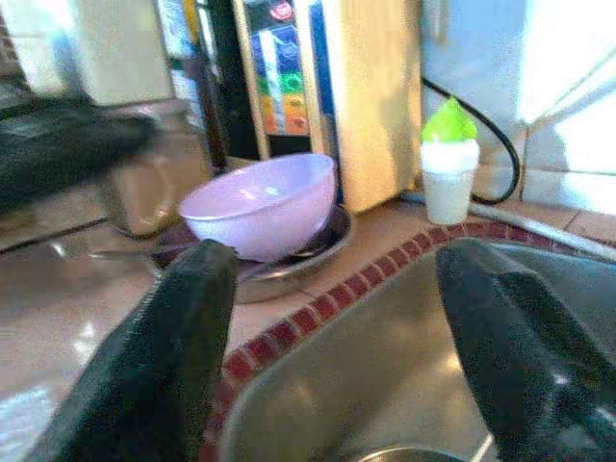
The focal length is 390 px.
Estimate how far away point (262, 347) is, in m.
0.248
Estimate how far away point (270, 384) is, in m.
0.242
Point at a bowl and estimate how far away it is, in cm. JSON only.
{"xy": [264, 209], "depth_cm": 28.7}
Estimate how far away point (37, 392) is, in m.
0.231
